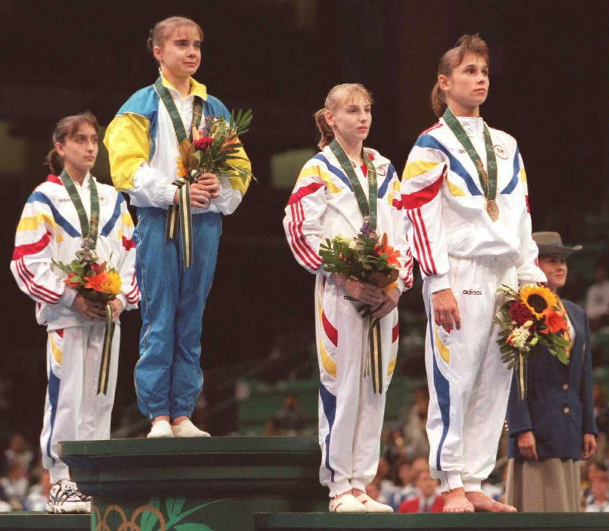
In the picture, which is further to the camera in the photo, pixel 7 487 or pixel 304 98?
pixel 304 98

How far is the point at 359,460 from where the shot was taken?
9.91m

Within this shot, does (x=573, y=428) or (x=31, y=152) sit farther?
(x=31, y=152)

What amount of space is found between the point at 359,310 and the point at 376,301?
11cm

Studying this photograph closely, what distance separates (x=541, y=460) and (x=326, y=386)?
7.18 ft

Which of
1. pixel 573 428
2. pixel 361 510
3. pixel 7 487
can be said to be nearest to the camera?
pixel 361 510

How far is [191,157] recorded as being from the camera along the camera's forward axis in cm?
1039

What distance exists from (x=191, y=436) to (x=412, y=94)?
21.3m

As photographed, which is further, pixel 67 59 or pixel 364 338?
pixel 67 59

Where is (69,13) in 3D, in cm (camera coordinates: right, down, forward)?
(-329, -352, 3153)

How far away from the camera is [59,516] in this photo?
1095cm

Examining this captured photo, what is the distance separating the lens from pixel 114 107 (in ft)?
96.5

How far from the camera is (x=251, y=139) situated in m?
32.7

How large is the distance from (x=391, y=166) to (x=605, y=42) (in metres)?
21.5

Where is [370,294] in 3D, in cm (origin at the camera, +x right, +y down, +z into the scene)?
(29, 13, 996)

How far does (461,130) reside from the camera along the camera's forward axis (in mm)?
9961

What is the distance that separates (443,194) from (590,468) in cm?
808

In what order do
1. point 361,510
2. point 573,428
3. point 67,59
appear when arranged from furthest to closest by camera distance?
point 67,59 > point 573,428 > point 361,510

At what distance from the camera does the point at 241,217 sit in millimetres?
34562

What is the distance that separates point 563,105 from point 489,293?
2345cm

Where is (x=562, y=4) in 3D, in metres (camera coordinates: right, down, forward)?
(3.61, -3.65, 31.56)

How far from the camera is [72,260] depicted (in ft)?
41.0

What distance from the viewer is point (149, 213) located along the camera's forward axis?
10531 millimetres
